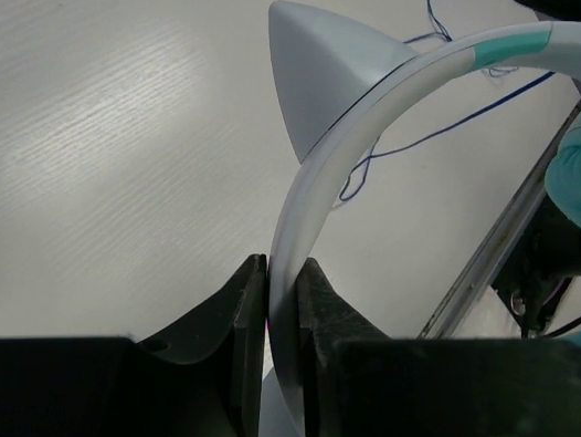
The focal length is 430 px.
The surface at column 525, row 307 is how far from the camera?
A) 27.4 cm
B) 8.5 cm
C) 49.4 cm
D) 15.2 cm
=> C) 49.4 cm
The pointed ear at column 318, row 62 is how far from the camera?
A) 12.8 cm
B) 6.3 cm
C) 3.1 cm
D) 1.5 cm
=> A) 12.8 cm
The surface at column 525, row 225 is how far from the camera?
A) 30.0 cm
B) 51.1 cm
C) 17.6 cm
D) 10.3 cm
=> B) 51.1 cm
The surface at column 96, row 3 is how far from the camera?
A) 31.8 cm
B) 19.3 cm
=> A) 31.8 cm
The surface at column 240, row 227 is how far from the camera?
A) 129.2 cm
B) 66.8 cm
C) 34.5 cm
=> C) 34.5 cm
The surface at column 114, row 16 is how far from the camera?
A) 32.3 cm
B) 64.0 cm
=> A) 32.3 cm
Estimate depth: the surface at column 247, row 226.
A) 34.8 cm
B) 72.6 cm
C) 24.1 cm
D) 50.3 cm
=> A) 34.8 cm
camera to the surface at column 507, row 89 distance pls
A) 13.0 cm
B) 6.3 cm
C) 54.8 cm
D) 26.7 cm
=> C) 54.8 cm
